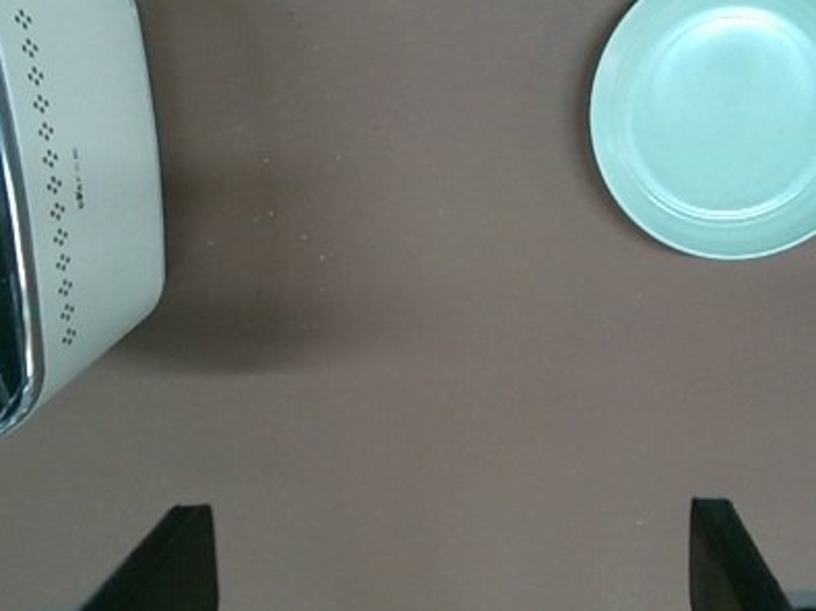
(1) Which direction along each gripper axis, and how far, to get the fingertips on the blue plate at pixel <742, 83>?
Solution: 0.165 m to the right, then 0.119 m up, then 0.380 m forward.
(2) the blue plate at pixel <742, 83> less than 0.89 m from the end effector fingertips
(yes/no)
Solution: Yes.
